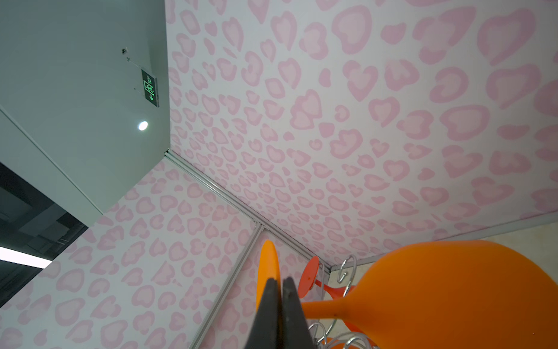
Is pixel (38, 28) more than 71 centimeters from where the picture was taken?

Yes

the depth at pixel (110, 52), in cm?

160.2

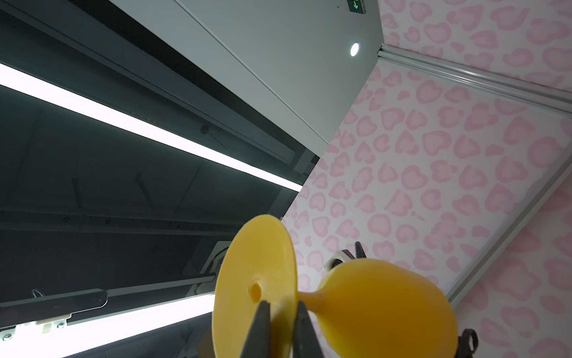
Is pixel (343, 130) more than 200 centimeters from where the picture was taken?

No

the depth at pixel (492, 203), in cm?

59.4

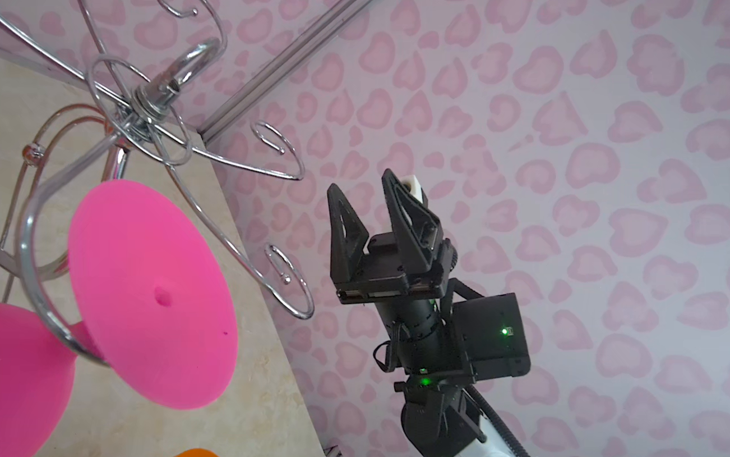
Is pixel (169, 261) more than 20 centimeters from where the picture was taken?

No

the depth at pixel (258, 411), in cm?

59.3

